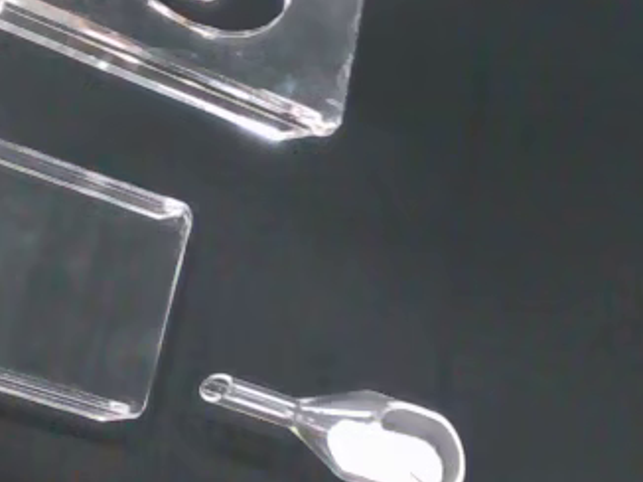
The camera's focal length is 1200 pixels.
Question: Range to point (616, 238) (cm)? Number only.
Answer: 57.7

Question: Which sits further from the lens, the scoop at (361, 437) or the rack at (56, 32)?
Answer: scoop

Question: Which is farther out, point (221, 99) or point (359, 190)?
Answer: point (359, 190)

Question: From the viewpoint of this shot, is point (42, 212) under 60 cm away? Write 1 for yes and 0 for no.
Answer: 1

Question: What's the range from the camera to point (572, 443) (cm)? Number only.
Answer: 50.8

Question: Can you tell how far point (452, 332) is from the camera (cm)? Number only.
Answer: 51.1

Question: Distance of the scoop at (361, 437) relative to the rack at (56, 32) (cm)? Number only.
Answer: 22.5

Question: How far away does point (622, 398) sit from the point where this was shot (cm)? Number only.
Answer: 53.0

